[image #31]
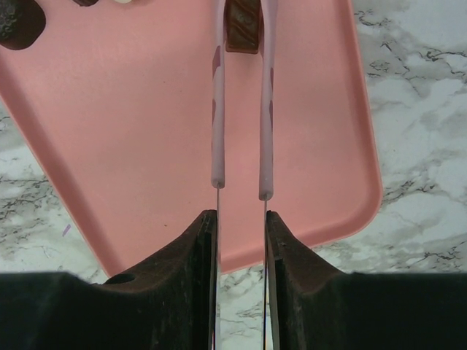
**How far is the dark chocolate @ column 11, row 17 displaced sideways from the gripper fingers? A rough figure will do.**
13 cm left

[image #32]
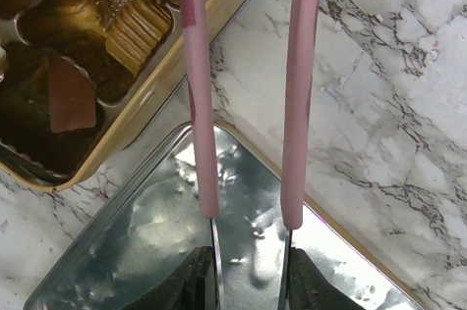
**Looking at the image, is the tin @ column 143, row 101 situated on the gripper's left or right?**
Left

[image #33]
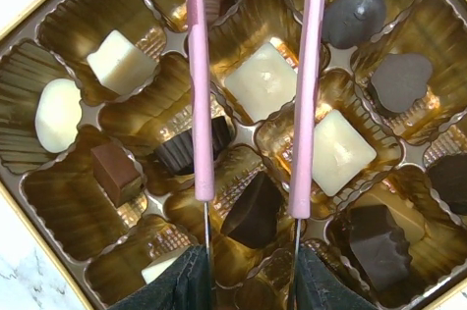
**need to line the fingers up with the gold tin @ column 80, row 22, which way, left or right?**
Left

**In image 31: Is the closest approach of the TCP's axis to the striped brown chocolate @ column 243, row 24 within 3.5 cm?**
No

